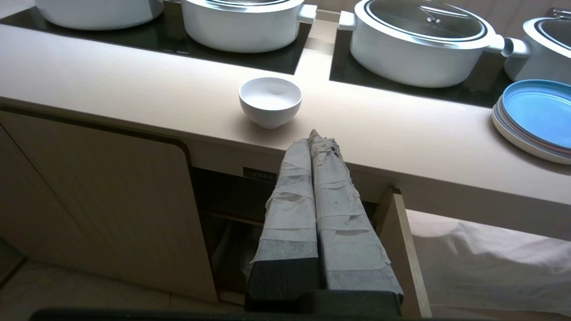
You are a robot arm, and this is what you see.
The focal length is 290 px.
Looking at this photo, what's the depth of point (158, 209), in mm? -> Roughly 701 mm.
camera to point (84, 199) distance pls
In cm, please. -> 74.0 cm from the camera.
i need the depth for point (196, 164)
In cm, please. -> Somewhere near 58.3 cm.
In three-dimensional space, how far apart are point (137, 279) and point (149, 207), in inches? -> 23.7 in or so.
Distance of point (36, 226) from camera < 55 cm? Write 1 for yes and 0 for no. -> 0
